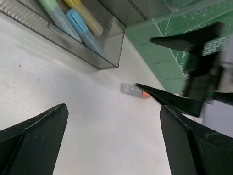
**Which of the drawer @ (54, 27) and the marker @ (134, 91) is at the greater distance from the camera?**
the marker

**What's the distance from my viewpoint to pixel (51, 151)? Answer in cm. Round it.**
approximately 12 centimetres

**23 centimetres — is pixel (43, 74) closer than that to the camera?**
no

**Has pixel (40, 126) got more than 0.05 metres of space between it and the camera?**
yes

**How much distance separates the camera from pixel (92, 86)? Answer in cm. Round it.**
approximately 38 centimetres

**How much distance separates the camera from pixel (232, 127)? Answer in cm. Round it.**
approximately 83 centimetres

